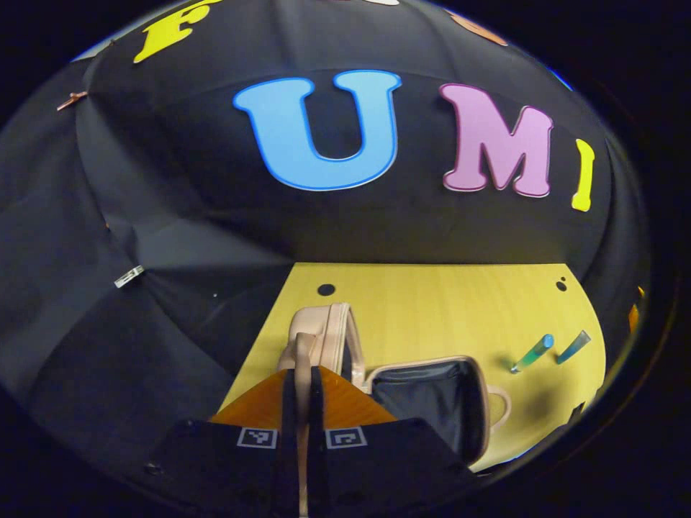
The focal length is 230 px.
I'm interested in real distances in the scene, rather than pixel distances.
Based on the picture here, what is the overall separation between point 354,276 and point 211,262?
1.565 feet

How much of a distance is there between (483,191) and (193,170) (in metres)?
0.757

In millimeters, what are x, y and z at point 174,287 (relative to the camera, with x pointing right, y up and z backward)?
(-494, -94, -543)

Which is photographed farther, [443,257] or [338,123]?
[443,257]

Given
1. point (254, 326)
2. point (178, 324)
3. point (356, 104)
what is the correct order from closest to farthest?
point (356, 104) → point (178, 324) → point (254, 326)

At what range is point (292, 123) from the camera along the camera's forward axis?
0.402m

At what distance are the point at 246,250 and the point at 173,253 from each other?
0.792ft

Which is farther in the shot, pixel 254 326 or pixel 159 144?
pixel 254 326

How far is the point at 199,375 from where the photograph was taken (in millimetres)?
533

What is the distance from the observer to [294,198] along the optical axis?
0.567 metres

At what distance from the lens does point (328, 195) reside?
0.561m

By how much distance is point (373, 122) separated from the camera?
1.335ft

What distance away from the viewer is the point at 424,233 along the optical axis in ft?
2.112

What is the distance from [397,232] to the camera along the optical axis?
0.647 m

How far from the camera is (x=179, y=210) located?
0.530 metres

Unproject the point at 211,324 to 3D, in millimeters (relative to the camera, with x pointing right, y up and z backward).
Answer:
(-422, -241, -628)

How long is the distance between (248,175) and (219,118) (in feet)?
0.613

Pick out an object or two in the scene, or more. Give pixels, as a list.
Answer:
- suitcase lid (324, 332)
